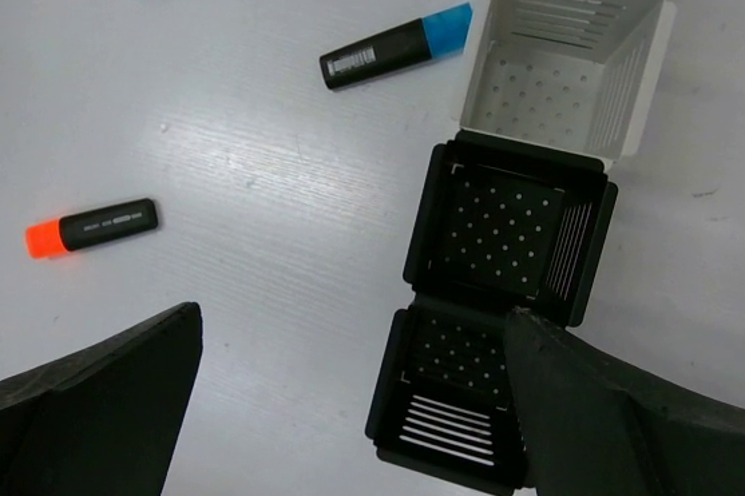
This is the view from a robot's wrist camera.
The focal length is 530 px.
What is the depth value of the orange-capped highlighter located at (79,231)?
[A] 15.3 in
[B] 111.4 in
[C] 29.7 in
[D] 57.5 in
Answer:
A
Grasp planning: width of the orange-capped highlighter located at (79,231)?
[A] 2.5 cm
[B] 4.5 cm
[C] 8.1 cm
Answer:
A
